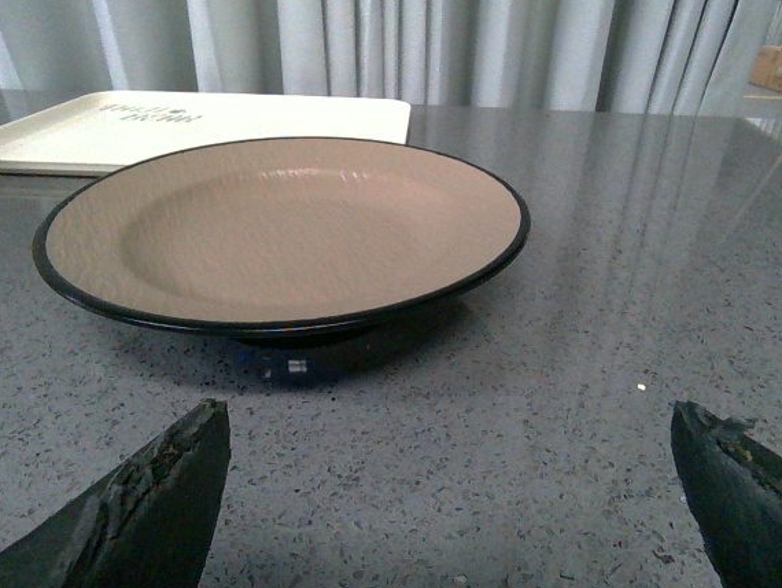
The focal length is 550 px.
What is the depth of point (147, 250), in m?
0.256
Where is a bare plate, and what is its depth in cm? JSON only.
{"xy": [275, 238], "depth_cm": 29.6}
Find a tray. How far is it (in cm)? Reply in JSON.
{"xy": [100, 132], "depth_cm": 55.1}
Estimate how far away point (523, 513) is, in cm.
17.1
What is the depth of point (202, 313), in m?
0.185
